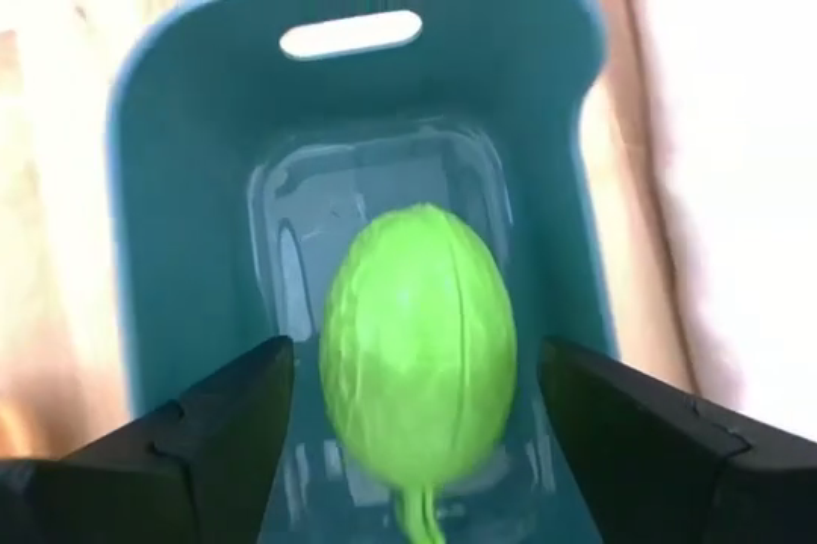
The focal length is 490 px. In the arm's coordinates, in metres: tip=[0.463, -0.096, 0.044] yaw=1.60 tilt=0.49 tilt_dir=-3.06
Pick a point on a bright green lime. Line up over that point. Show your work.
Bright green lime: at (418, 360)
Where the gripper would land: (421, 362)
Gap right in the picture ≈ -0.001 m
Gap up in the picture ≈ 0.000 m
Picture right, in the arm's axes = (cos(yaw), sin(yaw)) = (cos(1.60), sin(1.60)) = (-0.029, 1.000)
Picture up, in the arm's axes = (-sin(yaw), cos(yaw)) = (-1.000, -0.029)
Move = gap right × picture right + gap up × picture up = -0.001 × (-0.029, 1.000) + 0.000 × (-1.000, -0.029) = (0.000, -0.001) m
New position = tip + move = (0.463, -0.096) + (0.000, -0.001) = (0.463, -0.097) m
Distance to move = √(0.000² + (-0.001)²) = 0.001 m
Lined up to begin with (within 0.02 m)? 0.001 < 0.02, so yes
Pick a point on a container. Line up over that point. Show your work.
Container: at (276, 144)
Where the gripper would land: (421, 362)
Gap right in the picture ≈ -0.042 m
Gap up in the picture ≈ 0.064 m
Picture right, in the arm's axes = (cos(yaw), sin(yaw)) = (cos(1.60), sin(1.60)) = (-0.029, 1.000)
Picture up, in the arm's axes = (-sin(yaw), cos(yaw)) = (-1.000, -0.029)
Move = gap right × picture right + gap up × picture up = -0.042 × (-0.029, 1.000) + 0.064 × (-1.000, -0.029) = (-0.063, -0.044) m
New position = tip + move = (0.463, -0.096) + (-0.063, -0.044) = (0.400, -0.140) m
Distance to move = √((-0.063)² + (-0.044)²) = 0.077 m
Lined up to begin with (within 0.02 m)? 0.077 ≥ 0.02, so no
